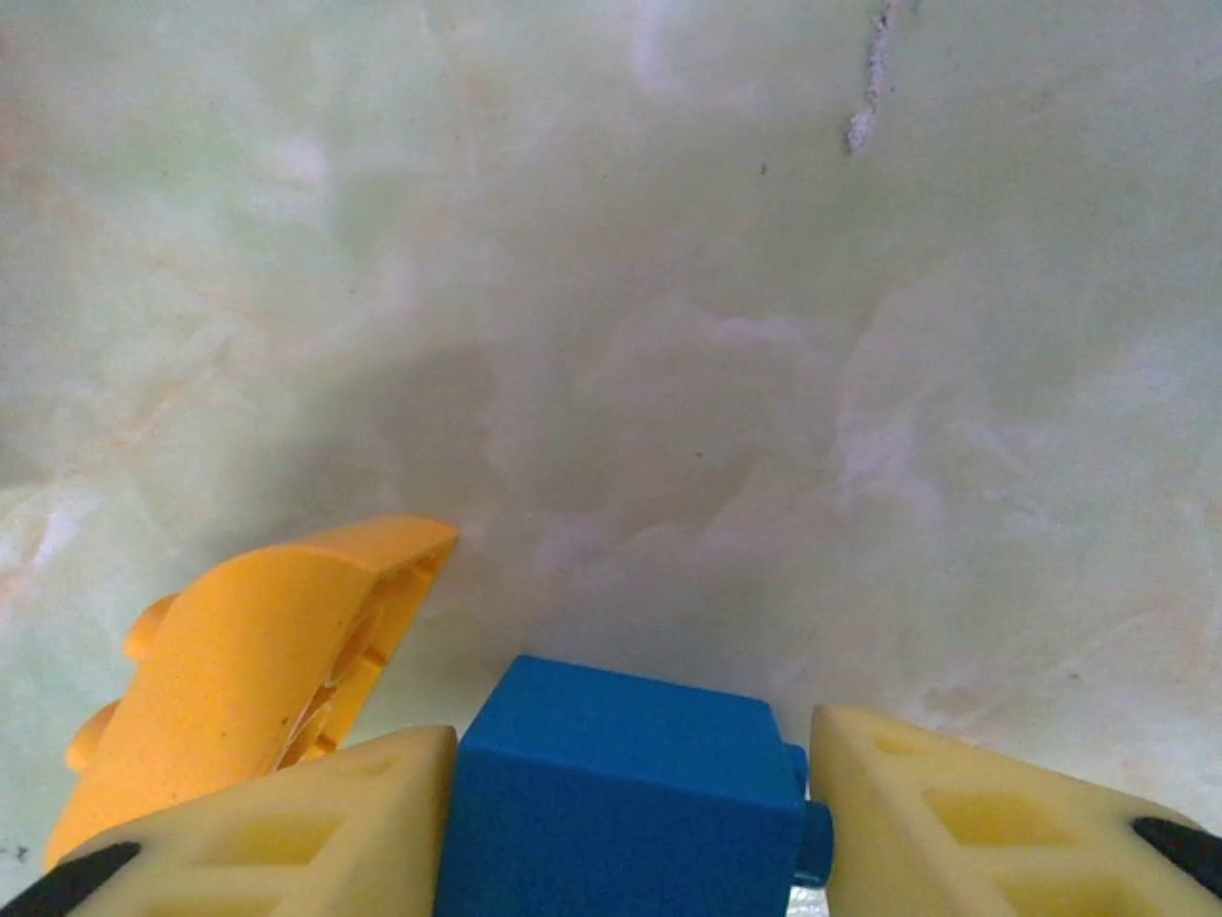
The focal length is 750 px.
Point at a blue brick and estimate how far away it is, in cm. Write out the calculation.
Pixel: (617, 793)
Edge pixels: (453, 787), (800, 787)
Size in pixels = 800 - 453 = 347 px
Real size ≈ 3.8 cm
Distance from the camera = focal length × real size / size in pixels = 750 × 3.8 / 347 = 8.2 cm
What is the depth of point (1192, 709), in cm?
10.5
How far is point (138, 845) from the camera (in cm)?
6.3
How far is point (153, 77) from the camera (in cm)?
11.2
